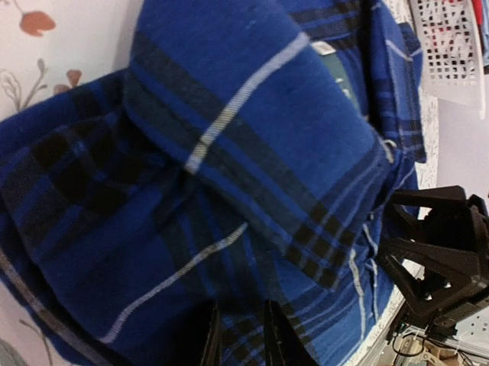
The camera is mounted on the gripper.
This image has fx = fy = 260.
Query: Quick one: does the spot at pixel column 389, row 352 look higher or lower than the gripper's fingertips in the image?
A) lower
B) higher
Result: A)
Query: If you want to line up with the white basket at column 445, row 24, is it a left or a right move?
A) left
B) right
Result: B)
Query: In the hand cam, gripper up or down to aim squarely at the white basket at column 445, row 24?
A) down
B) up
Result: B)
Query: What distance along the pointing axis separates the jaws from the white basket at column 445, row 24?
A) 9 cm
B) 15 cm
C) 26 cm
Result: C)
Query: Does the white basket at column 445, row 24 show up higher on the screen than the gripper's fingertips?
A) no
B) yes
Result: B)
